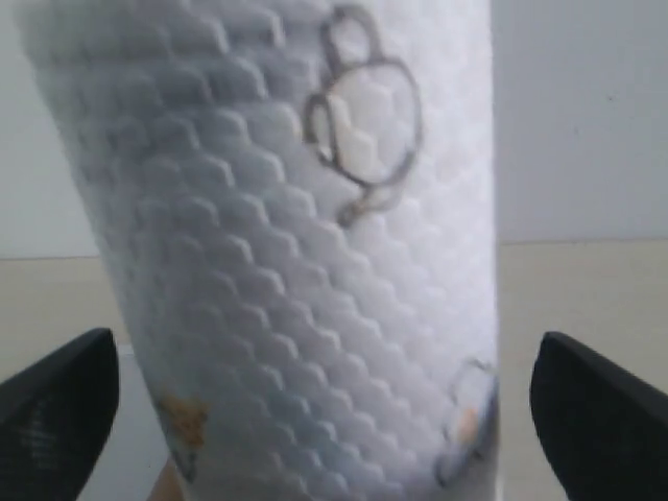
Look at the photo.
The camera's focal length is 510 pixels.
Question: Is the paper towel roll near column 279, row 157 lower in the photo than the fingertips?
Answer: No.

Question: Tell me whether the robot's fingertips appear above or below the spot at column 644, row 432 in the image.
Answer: Above.

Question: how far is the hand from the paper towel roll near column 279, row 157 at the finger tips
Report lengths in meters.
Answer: 0.067 meters.

